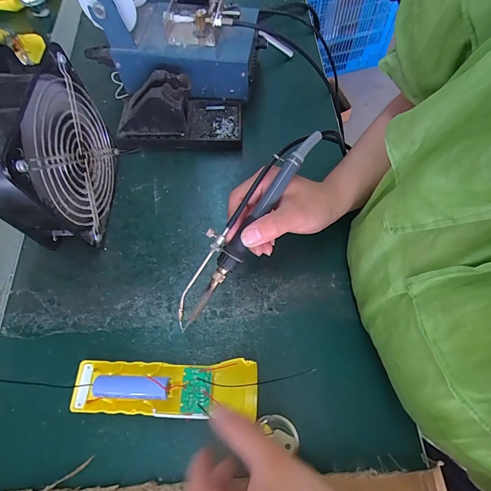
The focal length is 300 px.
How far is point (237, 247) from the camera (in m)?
0.263
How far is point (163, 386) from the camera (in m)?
0.263
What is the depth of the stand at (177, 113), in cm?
39.1
